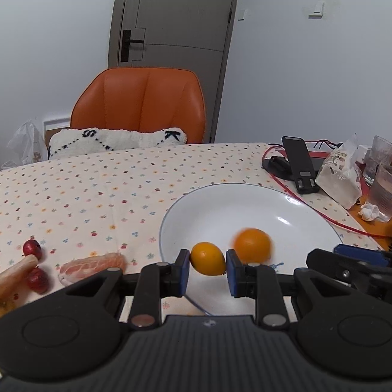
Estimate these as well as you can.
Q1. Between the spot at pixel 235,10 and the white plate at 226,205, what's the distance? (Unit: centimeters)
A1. The estimated distance from the white plate at 226,205 to the spot at pixel 235,10 is 175.0 centimeters.

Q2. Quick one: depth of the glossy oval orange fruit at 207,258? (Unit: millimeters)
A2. The estimated depth of the glossy oval orange fruit at 207,258 from the camera is 145 millimeters.

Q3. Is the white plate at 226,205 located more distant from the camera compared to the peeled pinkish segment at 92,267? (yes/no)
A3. yes

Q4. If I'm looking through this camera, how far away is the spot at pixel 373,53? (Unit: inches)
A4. Along the camera's viewing axis, the spot at pixel 373,53 is 20.7 inches out.

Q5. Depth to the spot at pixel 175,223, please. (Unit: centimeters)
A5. The z-distance from the camera to the spot at pixel 175,223 is 23.4 centimeters.

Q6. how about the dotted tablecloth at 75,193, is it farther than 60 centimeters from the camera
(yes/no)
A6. no

